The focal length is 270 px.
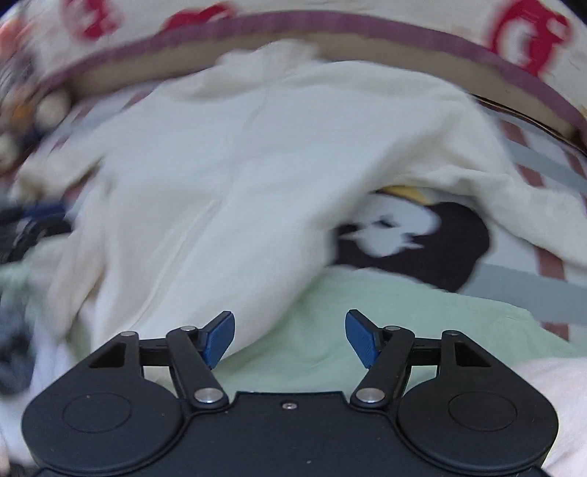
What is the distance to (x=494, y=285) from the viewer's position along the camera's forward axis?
0.815 feet

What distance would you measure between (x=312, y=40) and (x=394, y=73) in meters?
0.18

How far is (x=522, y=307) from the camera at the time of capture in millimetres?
231

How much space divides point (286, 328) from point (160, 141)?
1.228 feet

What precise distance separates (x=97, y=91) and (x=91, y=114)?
0.263 ft

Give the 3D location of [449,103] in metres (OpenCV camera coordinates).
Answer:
(0.219, -0.205, 0.306)

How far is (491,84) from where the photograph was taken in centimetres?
35.5

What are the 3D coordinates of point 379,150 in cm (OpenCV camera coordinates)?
(9.6, -11.1, 29.0)

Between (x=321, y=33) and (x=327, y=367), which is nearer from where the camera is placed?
(x=327, y=367)

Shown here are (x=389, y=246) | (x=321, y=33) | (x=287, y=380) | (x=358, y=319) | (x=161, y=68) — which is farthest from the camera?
(x=161, y=68)

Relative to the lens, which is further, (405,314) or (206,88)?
(206,88)

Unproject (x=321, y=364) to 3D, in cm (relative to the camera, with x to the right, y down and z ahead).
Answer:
(2.3, 9.9, 22.1)

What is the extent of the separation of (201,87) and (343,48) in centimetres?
27.8

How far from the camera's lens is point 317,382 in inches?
8.34

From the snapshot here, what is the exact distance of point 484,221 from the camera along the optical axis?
0.28 meters

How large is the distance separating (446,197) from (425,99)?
156 millimetres

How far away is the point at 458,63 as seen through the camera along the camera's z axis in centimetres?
35.3

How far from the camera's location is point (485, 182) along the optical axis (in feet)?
0.86

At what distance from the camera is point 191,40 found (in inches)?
17.28

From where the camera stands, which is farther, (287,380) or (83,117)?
(83,117)

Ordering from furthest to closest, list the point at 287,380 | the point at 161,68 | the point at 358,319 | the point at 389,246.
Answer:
the point at 161,68 > the point at 389,246 > the point at 287,380 > the point at 358,319

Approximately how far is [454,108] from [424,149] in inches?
3.95

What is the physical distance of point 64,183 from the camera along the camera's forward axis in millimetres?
426
